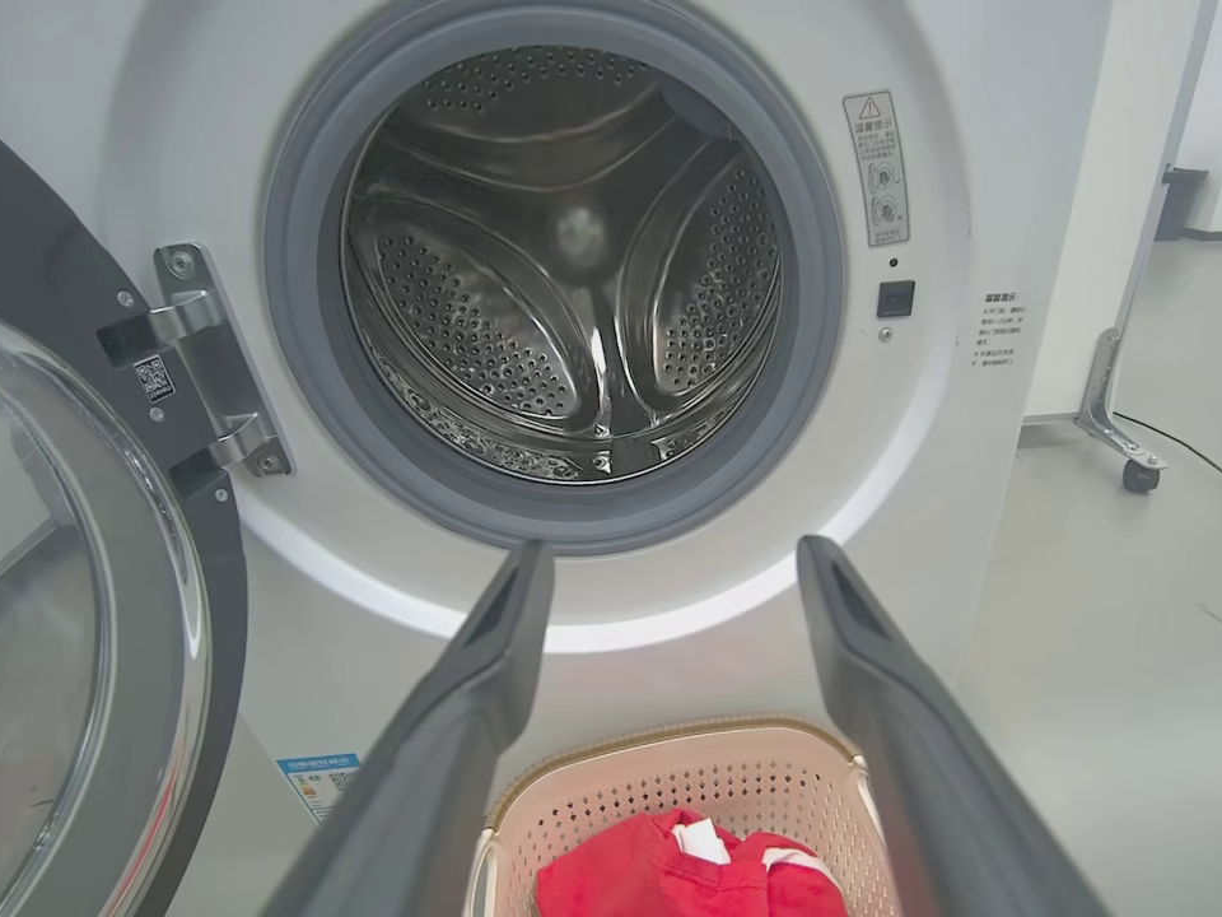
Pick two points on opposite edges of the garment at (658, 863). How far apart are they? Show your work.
Actual span ~ 19.7 cm
Endpoints: (550, 863), (821, 863)
Span in pixels = 821 - 550 = 271 px
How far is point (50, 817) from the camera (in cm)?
22.6
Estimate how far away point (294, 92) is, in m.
0.281
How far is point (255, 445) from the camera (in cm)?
35.7
